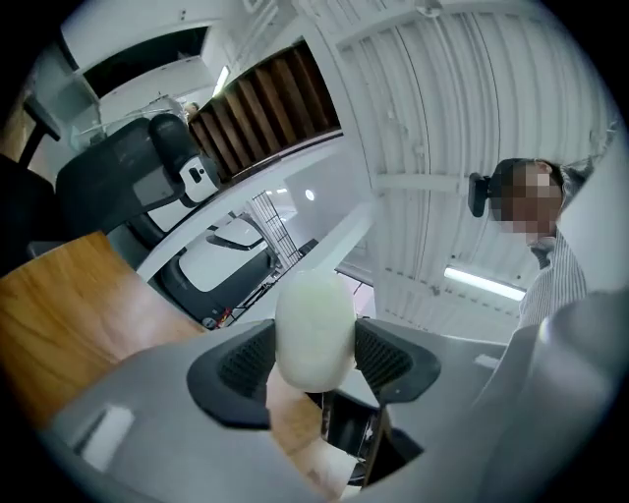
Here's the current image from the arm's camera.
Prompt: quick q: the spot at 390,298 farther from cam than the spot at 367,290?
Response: no

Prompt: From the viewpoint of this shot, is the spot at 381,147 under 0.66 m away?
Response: no

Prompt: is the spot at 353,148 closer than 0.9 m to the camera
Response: no

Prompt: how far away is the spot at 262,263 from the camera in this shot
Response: 1.45 m

